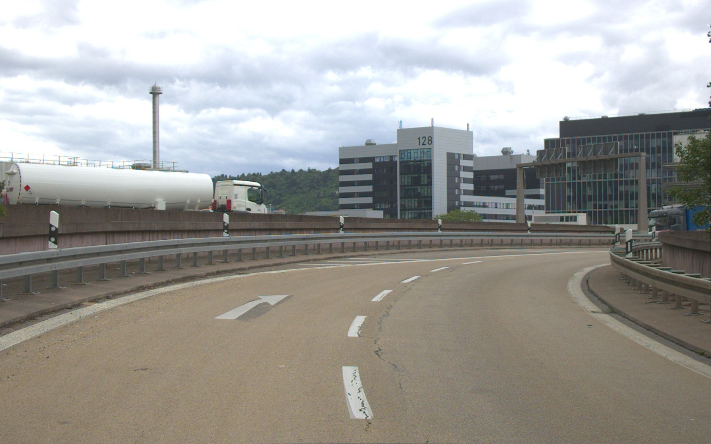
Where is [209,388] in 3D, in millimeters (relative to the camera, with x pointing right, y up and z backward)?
(-1204, -1427, -10651)

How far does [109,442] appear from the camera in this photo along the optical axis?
810 centimetres

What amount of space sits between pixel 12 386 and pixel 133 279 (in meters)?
12.9

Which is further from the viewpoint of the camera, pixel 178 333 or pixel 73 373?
pixel 178 333

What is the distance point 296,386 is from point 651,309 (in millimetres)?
11339

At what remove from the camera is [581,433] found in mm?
9057

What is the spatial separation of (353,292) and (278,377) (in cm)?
1196

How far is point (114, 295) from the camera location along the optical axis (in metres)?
19.3

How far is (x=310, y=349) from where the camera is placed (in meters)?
13.8

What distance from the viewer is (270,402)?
10052 mm

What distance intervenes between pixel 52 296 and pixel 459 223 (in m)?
40.5

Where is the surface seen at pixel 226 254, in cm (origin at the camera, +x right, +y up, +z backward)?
(-339, -99, -3408)

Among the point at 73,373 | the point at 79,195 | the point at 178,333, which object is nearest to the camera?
the point at 73,373

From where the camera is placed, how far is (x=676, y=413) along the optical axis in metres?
10.2

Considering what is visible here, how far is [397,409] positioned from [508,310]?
10828 millimetres

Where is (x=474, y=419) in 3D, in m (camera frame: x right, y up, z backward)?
(0.91, -1.51, -9.52)

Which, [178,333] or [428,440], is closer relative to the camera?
[428,440]

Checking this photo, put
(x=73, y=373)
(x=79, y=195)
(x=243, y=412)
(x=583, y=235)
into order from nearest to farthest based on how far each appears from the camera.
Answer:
(x=243, y=412), (x=73, y=373), (x=79, y=195), (x=583, y=235)

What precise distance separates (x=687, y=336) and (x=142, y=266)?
1399cm

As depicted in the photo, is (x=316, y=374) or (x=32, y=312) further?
(x=32, y=312)

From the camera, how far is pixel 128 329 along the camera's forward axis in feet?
49.4

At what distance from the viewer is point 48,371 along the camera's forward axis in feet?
36.9

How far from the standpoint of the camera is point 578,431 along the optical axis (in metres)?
9.22
